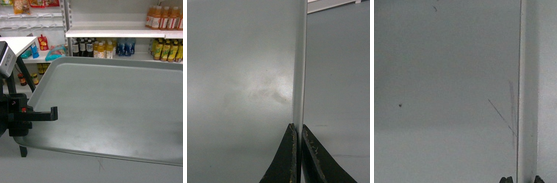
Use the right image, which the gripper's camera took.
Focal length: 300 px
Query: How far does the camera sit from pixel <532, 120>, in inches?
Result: 4.1 in, roughly.
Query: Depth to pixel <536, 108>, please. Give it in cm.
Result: The depth is 10.7 cm.
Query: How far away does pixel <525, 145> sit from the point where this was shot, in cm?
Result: 9.8 cm or so.
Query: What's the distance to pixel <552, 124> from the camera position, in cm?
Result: About 10.5 cm.
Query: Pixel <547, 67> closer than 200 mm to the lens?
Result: yes
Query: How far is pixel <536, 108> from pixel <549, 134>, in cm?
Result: approx 1.1 cm
